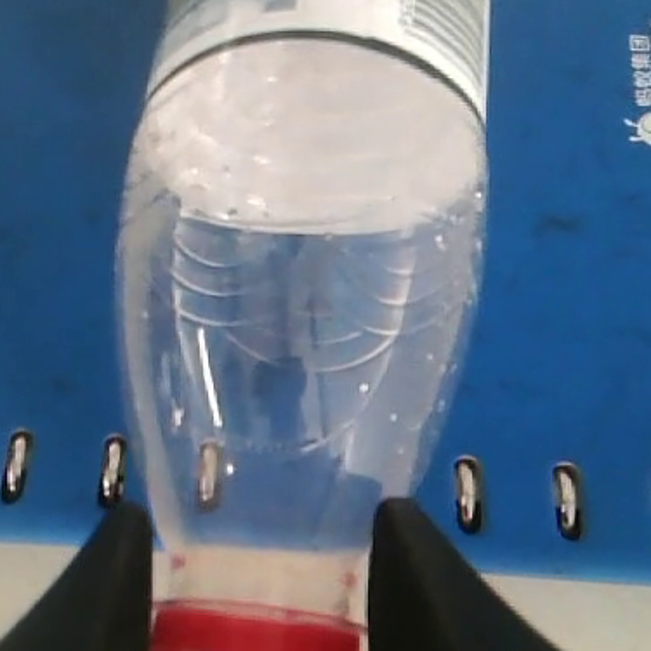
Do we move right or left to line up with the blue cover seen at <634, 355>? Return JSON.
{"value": "right"}
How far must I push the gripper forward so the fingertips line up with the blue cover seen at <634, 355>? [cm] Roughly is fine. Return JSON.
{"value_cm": 6}
